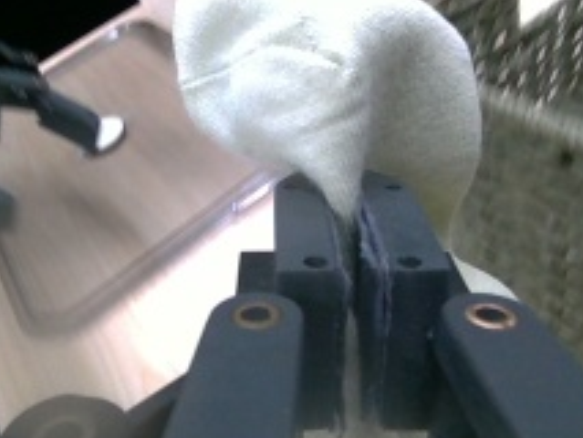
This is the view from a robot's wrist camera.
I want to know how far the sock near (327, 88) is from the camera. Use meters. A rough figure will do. About 0.09m from the camera.
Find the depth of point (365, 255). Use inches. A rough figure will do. About 3in.
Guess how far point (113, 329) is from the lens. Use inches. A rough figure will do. It's about 12in away.
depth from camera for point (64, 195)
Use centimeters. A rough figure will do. Close to 40cm.
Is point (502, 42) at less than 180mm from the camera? no
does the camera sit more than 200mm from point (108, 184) yes
